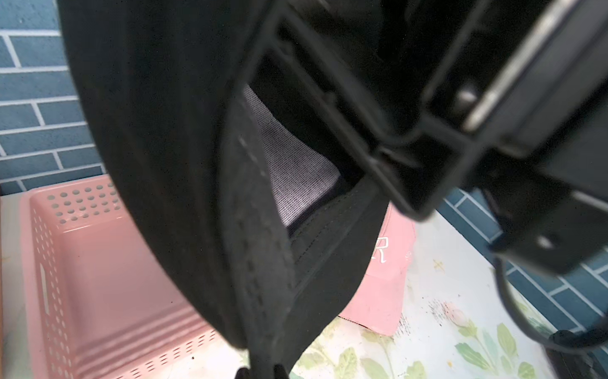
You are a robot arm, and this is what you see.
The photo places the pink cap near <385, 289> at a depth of 47 cm.
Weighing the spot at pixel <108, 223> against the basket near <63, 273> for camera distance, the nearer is the basket near <63, 273>.
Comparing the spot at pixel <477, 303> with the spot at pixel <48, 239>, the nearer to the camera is the spot at pixel <48, 239>.
